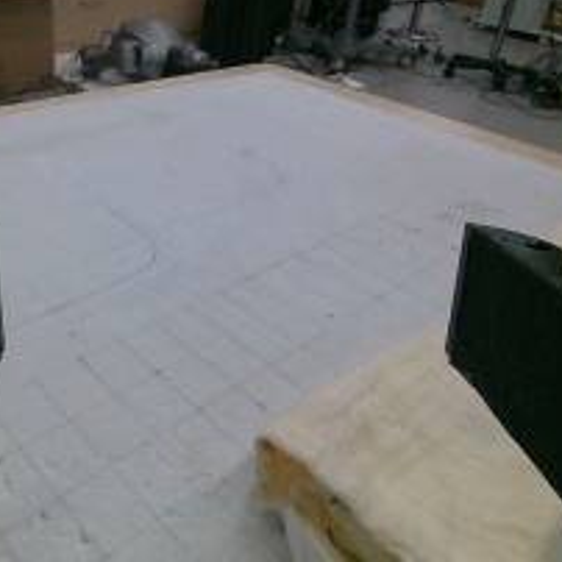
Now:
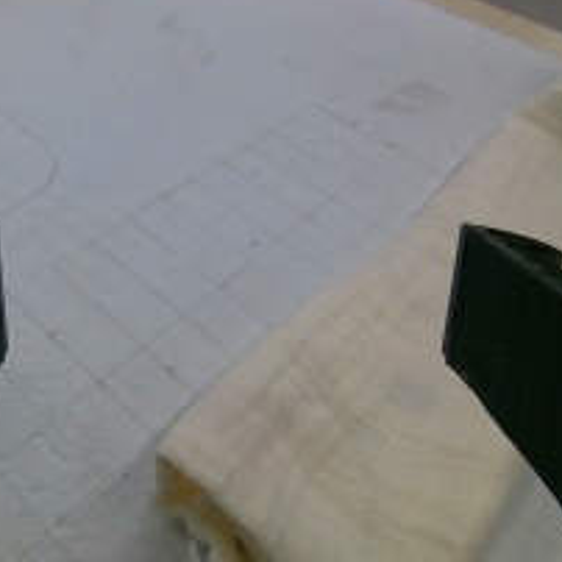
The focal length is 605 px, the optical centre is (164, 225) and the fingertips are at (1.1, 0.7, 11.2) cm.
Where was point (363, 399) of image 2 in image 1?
[437, 427]
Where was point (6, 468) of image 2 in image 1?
[121, 467]
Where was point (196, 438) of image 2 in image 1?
[291, 425]
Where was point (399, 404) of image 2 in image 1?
[471, 434]
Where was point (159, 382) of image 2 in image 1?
[251, 414]
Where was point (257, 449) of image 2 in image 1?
[343, 447]
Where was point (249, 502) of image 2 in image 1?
[338, 474]
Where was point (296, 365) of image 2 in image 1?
[374, 393]
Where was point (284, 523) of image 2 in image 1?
[371, 498]
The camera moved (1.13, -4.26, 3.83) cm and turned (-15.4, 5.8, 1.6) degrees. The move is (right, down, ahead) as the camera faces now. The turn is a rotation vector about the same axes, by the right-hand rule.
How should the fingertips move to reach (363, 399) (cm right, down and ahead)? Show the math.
In image 1: (437, 427)
Lens distortion: small
Without the rotation = (437, 427) rotated by (15.4, -5.8, -1.6) degrees = (358, 247)
Disparity in y = 247 − 399 = -152 px
Pixels from centre = 247 − 225 = 22 px
Depth = (focal length × move down − pixels from centre × move ahead) / disparity = (605 × (-4.26) − 22 × 3.83) / (-152) = (-2577.3 − 84.26) / (-152) = -2661.56 / (-152) = 17.5 cm
Right of the camera = (x − centre x) × depth / focal length = (363 − 164) × 17.5 / 605 = 5.8 cm
Down from the camera = (y − centre y) × depth / focal length = (399 − 225) × 17.5 / 605 = 5.0 cm
From the fingertips = (right, down, depth) − fingertips = (5.8, 5.0, 17.5) − (1.1, 0.7, 11.2) = (4.7, 4.3, 6.3) cm
Would the fingertips close on that exact spot? no
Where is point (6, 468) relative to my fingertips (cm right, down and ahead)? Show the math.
In image 1: (121, 467)
Lens distortion: small
Without the rotation = (121, 467) rotated by (15.4, -5.8, -1.6) degrees = (68, 296)
Disparity in y = 296 − 468 = -172 px
Pixels from centre = 296 − 225 = 71 px
Depth = (focal length × move down − pixels from centre × move ahead) / disparity = (605 × (-4.26) − 71 × 3.83) / (-172) = (-2577.3 − 271.93) / (-172) = -2849.23 / (-172) = 16.6 cm
Right of the camera = (x − centre x) × depth / focal length = (6 − 164) × 16.6 / 605 = -4.3 cm
Down from the camera = (y − centre y) × depth / focal length = (468 − 225) × 16.6 / 605 = 6.7 cm
From the fingertips = (right, down, depth) − fingertips = (-4.3, 6.7, 16.6) − (1.1, 0.7, 11.2) = (-5.4, 6.0, 5.4) cm
Would the fingertips close on that exact spot? no
